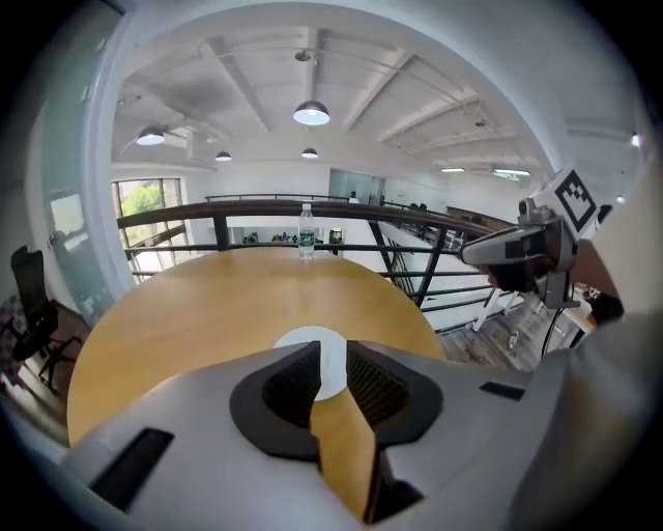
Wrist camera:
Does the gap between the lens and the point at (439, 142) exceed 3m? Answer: Yep
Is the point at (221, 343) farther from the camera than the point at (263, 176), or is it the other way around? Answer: The more distant is the point at (263, 176).
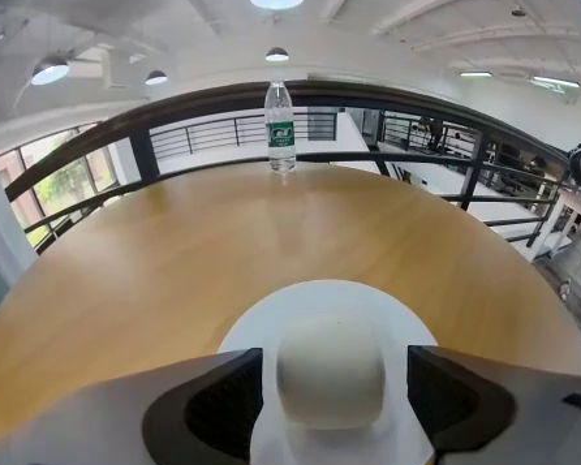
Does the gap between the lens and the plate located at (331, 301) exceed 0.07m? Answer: Yep
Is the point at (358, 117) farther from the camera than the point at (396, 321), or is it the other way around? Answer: The more distant is the point at (358, 117).
